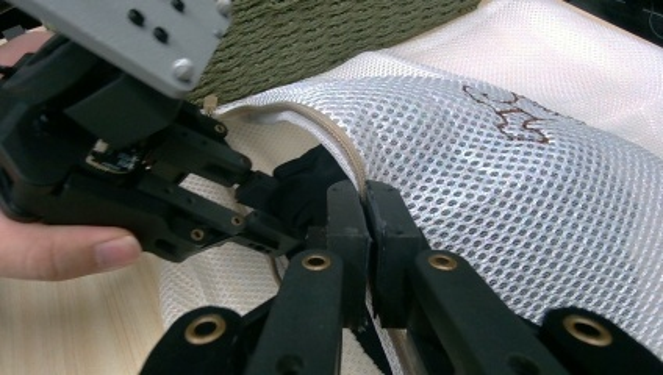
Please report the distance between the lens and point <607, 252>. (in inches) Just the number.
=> 5.7
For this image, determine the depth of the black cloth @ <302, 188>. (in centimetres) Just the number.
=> 17.9
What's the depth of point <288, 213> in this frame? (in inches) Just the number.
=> 7.0
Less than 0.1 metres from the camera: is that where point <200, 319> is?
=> Yep
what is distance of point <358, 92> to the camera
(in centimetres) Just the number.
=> 15.9
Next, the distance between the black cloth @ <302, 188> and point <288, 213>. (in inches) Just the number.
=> 0.6
